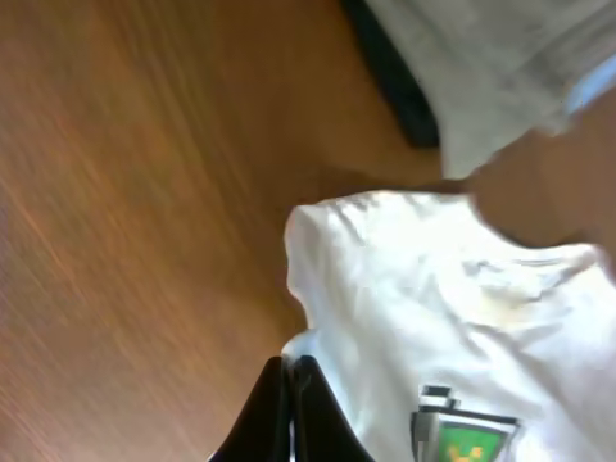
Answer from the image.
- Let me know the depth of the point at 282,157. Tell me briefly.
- The z-distance from the camera to the point at 282,157 is 0.292 m.
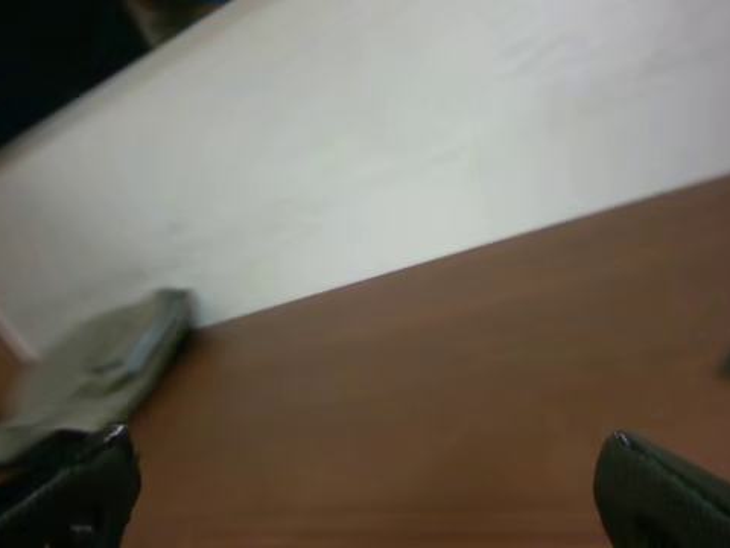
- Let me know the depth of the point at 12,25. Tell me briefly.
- The z-distance from the camera to the point at 12,25 is 0.671 m.
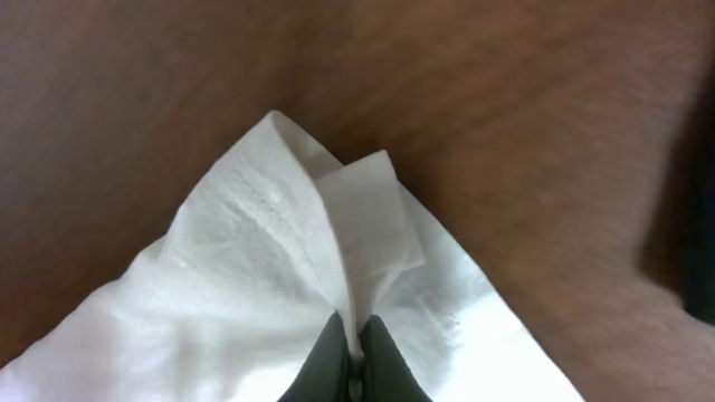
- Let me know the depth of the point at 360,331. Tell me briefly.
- The z-distance from the camera to the point at 360,331 is 0.085 m.
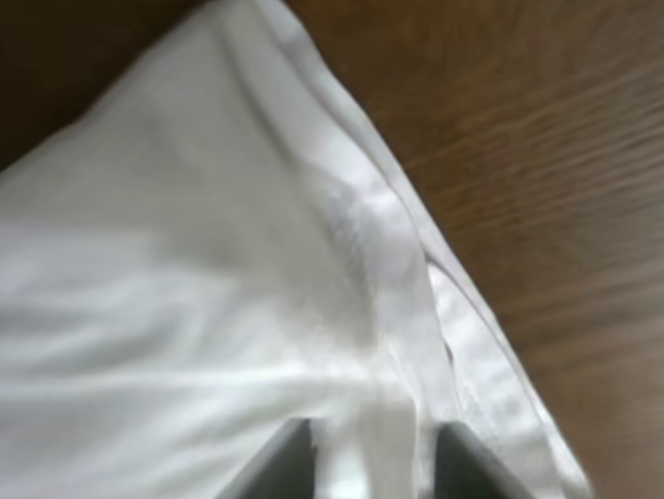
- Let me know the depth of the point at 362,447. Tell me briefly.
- The z-distance from the camera to the point at 362,447 is 0.155 m.
